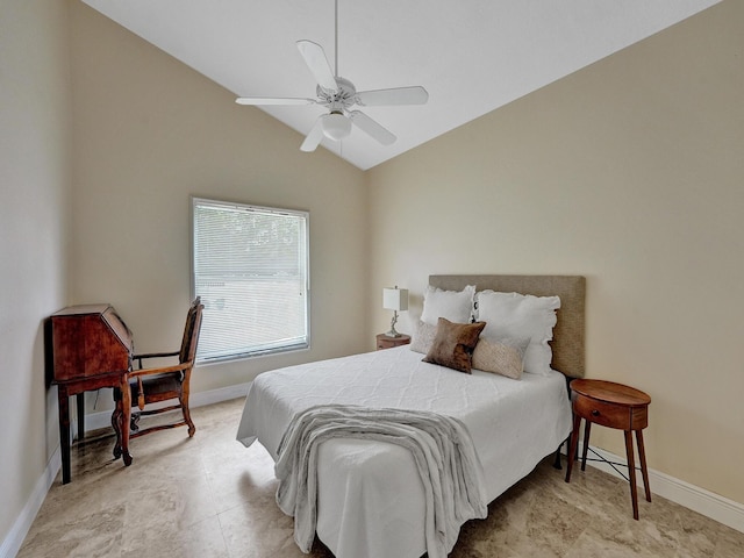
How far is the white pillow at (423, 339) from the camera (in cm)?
280.1
